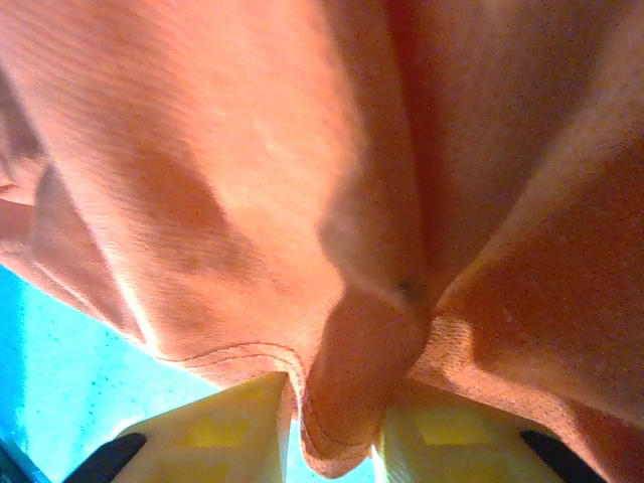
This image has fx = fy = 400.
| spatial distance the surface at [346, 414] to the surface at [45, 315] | 25.3 centimeters |
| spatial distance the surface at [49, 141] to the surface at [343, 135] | 7.5 centimeters |
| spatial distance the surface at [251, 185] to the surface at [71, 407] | 25.9 centimeters |
